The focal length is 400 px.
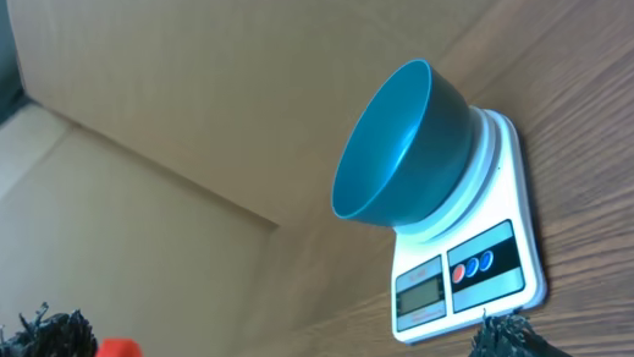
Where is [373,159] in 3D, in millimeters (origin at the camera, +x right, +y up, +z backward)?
(65, 22, -473)

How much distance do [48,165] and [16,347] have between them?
1057 mm

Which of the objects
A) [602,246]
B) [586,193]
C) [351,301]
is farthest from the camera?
[351,301]

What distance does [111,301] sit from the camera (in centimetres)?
88.8

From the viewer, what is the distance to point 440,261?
35.4cm

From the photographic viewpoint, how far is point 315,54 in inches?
26.78

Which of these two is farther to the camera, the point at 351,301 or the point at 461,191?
the point at 351,301

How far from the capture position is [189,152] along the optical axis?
3.167 ft

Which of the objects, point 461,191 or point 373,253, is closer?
point 461,191

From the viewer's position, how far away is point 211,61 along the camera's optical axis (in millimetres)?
743

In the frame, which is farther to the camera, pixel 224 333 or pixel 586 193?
pixel 224 333

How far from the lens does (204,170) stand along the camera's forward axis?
3.305 feet

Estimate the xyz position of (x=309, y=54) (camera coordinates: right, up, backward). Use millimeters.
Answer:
(-14, 211, -683)

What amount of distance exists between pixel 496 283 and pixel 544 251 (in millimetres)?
39

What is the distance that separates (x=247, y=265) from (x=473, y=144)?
33.33 inches

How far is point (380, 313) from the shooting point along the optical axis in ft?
1.449

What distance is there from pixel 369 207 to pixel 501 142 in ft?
0.404

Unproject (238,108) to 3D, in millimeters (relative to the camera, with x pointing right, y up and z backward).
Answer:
(-163, 145, -816)

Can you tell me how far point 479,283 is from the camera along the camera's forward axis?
307mm

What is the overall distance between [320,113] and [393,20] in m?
0.226

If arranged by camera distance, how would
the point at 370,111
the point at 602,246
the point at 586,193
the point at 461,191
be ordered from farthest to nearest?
the point at 370,111 > the point at 461,191 > the point at 586,193 > the point at 602,246

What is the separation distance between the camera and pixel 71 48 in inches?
31.43

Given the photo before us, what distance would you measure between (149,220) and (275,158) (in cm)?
38.8
